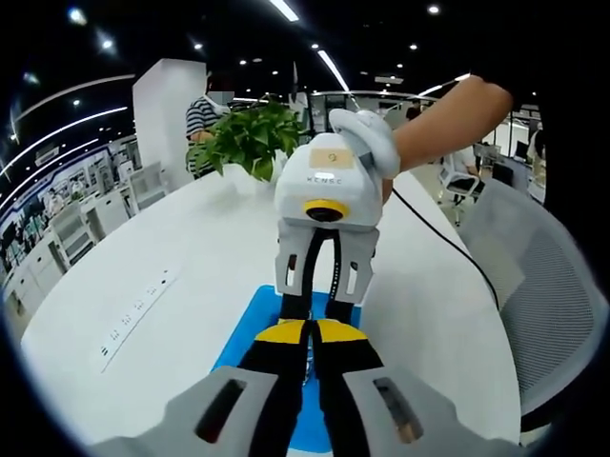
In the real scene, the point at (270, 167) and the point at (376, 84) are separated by 6.028 metres, point to point.
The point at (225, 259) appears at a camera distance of 0.371 metres.
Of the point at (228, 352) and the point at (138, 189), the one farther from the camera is the point at (138, 189).
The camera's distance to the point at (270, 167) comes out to 0.587 metres.
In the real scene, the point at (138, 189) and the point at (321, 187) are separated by 2.641 metres, point to point.
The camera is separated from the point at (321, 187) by 0.107 metres.
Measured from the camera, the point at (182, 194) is 0.822 metres away.
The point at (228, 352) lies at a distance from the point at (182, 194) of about 0.898 metres.
